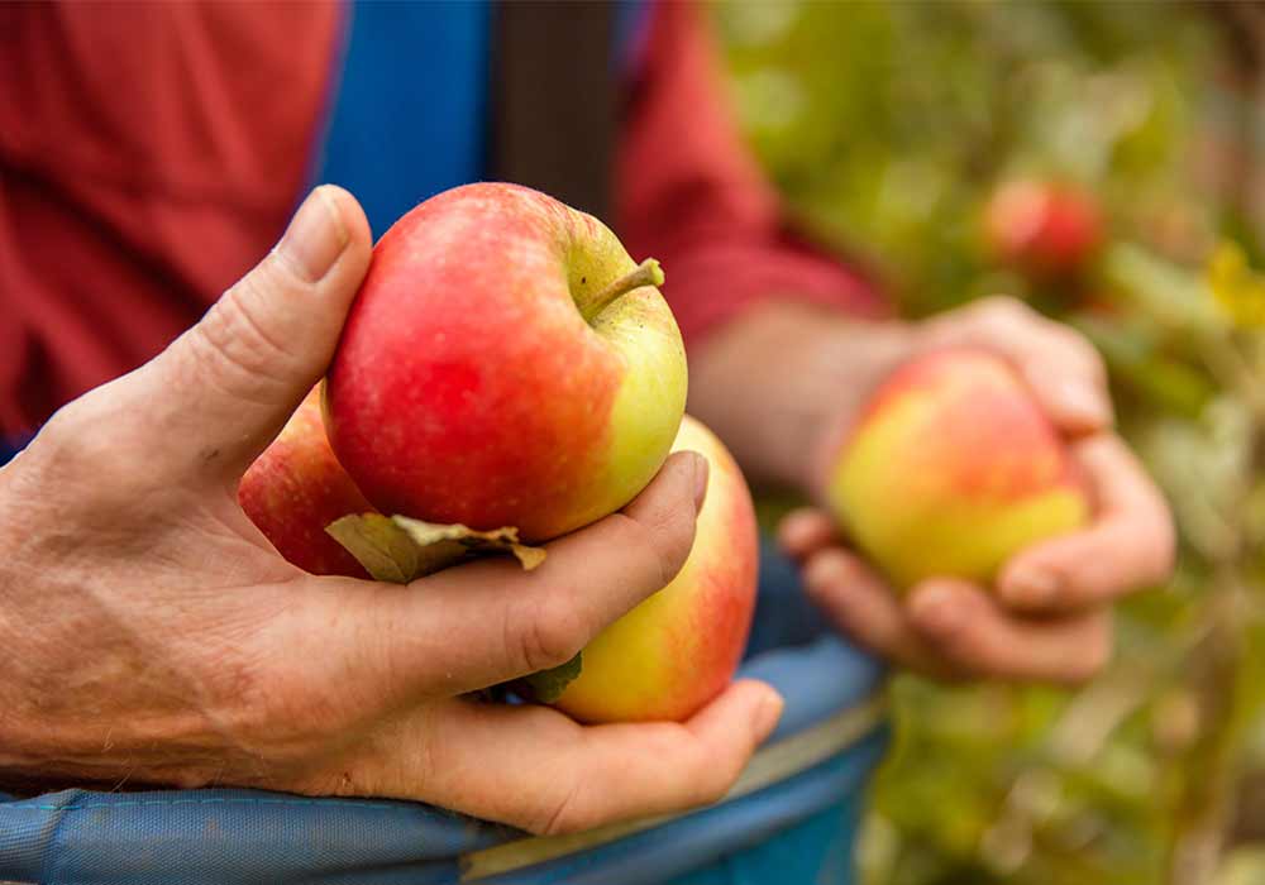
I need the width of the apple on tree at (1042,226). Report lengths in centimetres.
6.2
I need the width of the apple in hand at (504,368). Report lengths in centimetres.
8.1
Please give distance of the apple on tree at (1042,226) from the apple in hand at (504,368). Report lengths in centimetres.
59.7
